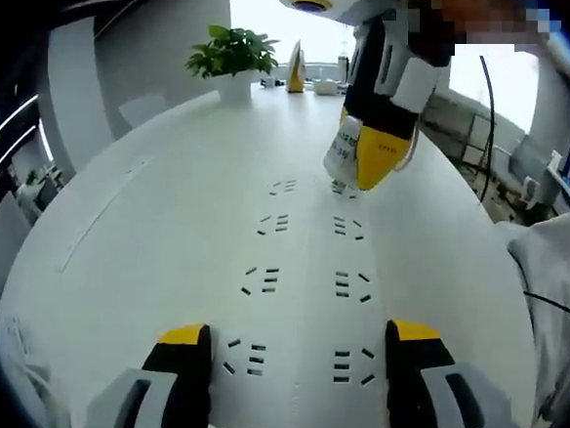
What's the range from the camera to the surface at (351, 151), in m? 0.145
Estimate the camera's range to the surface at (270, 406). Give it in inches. 2.3
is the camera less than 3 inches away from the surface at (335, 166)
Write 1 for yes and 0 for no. 0
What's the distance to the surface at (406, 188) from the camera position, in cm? 22.3
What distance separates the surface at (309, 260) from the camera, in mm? 120
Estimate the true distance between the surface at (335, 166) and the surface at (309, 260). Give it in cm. 8.4
